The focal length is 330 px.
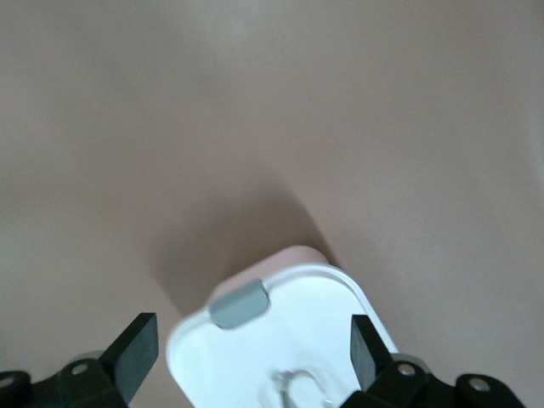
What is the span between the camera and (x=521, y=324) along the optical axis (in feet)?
1.630

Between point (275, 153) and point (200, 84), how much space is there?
0.135 meters

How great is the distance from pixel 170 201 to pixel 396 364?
0.422 meters

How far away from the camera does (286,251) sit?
0.465m

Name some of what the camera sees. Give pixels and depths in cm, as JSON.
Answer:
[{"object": "box", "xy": [289, 340], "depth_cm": 35.4}]

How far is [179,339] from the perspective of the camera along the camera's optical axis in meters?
0.359

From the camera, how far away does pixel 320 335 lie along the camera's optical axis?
352mm

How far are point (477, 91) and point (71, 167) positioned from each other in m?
0.564

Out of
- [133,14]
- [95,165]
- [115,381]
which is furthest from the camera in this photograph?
[95,165]

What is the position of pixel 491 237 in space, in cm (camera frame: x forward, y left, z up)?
(46.6, -30.9, -4.3)

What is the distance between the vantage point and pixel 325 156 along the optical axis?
1.478 feet

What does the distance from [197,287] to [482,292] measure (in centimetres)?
43.0

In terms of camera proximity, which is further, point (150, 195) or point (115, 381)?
point (150, 195)

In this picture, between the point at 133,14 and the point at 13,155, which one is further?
the point at 13,155

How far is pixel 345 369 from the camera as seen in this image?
0.365 m

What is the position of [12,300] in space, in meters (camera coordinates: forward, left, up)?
(0.535, 0.429, -0.152)

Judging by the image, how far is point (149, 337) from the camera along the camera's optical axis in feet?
0.469

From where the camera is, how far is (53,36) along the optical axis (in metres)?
0.431
